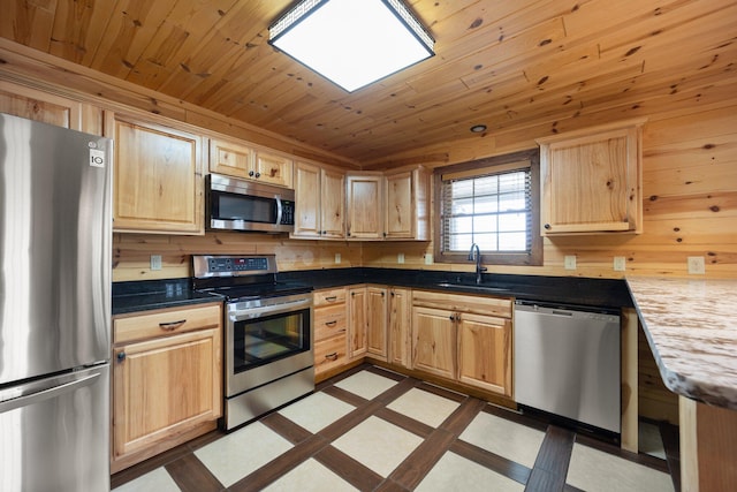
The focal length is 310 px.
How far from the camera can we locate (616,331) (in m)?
1.93

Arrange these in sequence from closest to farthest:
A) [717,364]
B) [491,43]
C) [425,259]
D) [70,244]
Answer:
[717,364], [70,244], [491,43], [425,259]

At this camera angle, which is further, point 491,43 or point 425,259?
point 425,259

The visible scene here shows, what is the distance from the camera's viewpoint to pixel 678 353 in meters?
0.60

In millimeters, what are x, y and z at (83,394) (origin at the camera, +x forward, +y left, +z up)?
(1429, 1315, -685)

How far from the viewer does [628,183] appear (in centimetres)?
217

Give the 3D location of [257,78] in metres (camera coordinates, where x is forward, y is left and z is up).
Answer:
(2.08, 0.75, 1.12)

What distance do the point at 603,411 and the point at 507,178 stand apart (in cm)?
199

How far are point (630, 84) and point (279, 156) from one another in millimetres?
2678

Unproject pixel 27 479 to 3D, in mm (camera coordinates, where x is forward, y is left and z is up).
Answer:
(1273, 1404, -961)

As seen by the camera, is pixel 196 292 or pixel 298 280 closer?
pixel 196 292

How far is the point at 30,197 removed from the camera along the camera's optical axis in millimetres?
1276

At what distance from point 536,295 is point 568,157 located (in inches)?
43.3

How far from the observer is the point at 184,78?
2.10 metres

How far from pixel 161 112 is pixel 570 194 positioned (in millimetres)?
3164

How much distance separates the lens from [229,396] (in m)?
2.10

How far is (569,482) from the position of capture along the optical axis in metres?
1.65

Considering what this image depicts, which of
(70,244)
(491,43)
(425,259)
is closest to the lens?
(70,244)

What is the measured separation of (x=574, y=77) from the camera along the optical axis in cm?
204

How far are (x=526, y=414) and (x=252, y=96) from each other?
124 inches

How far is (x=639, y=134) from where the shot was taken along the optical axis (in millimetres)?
2150

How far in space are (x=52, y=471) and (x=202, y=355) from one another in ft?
2.54

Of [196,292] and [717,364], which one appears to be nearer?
[717,364]
